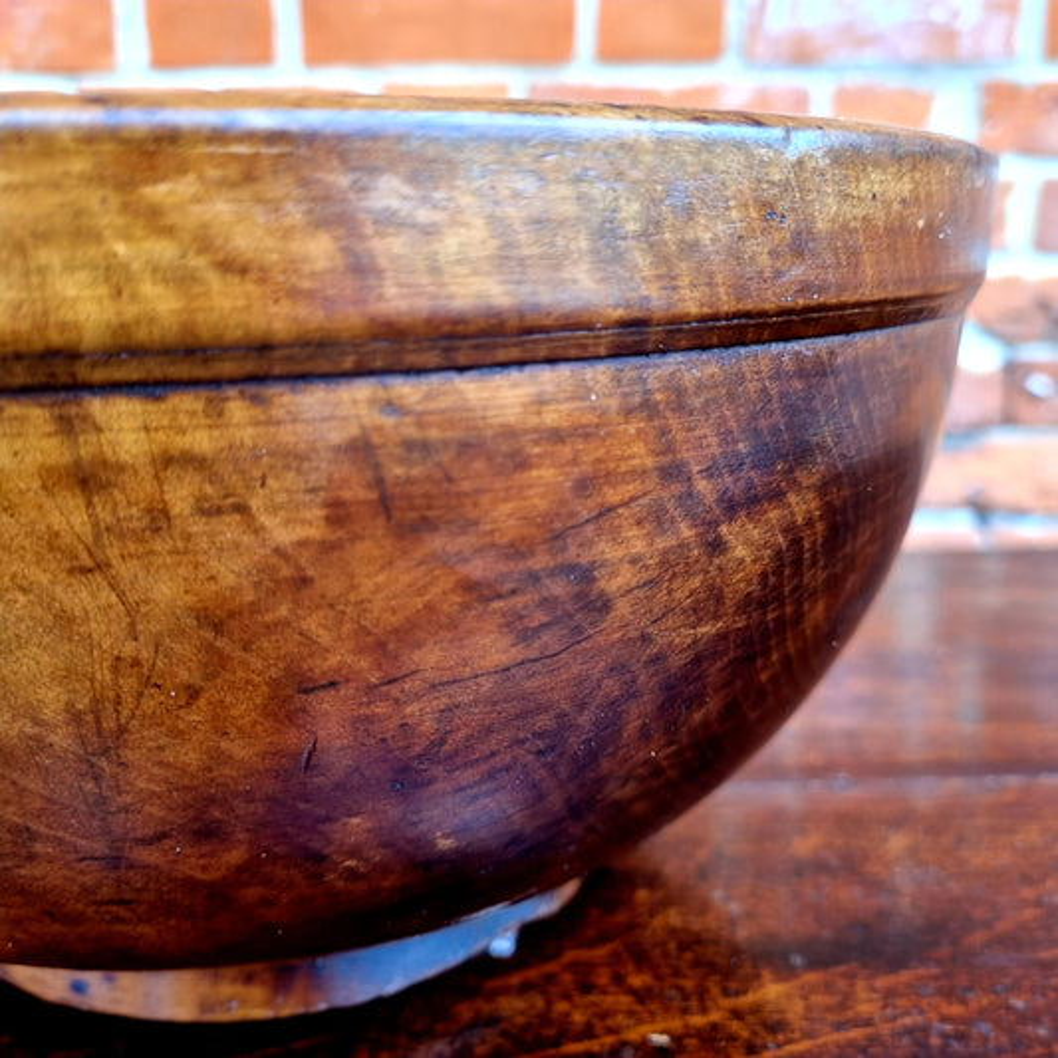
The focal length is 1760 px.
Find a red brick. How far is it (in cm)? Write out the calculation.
Position in the image: (681, 96)
Edge pixels: (530, 92), (806, 100)
Span in the image = sqrt((806 - 530)^2 + (100 - 92)^2) = 276 px
Physical span: about 21.0 cm
Depth = focal length * physical span / span in the image = 1760 * 21.0 / 276 = 133.9 cm
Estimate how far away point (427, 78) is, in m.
1.324
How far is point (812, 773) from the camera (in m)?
0.952
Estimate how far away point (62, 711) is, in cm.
68.7
